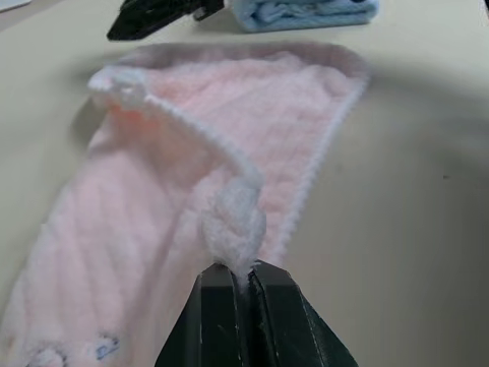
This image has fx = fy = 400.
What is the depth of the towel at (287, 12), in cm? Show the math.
Real size ≈ 16.0 cm
Opposite edges: (233, 12), (376, 12)
Size in pixels = 376 − 233 = 143 px
Distance = focal length × real size / size in pixels = 400 × 16.0 / 143 = 44.8 cm
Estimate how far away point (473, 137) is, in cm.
25.9
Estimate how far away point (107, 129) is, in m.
0.264
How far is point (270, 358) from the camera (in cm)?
6.2
